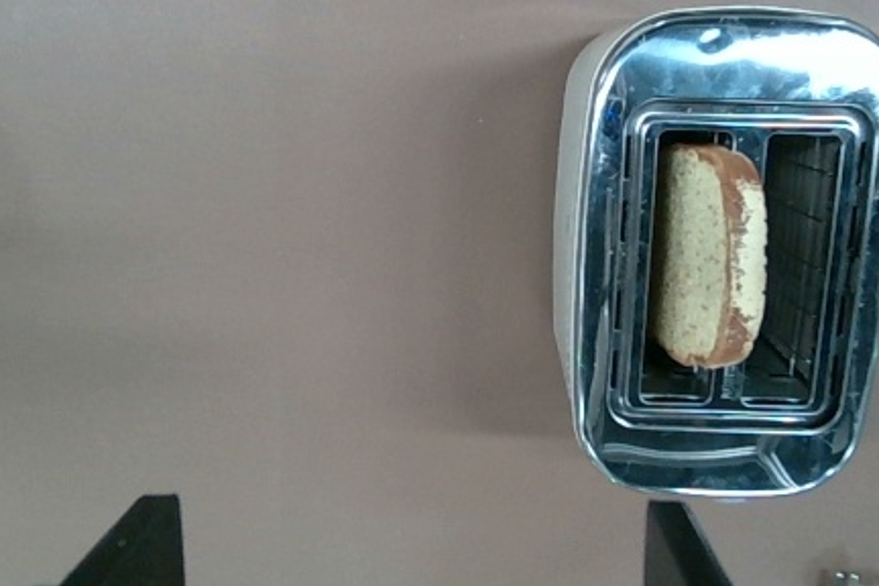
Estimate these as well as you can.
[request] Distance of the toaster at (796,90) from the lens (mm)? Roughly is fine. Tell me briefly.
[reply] Around 365 mm.
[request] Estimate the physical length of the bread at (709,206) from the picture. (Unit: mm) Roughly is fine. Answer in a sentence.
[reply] It's 102 mm long.
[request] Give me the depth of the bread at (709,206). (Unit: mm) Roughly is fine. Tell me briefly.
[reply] About 356 mm from the camera.
